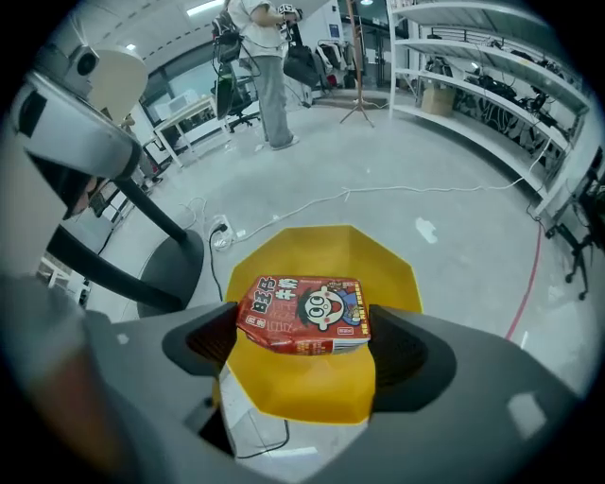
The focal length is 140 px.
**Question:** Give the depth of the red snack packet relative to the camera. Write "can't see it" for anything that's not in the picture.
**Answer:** 9.8 cm

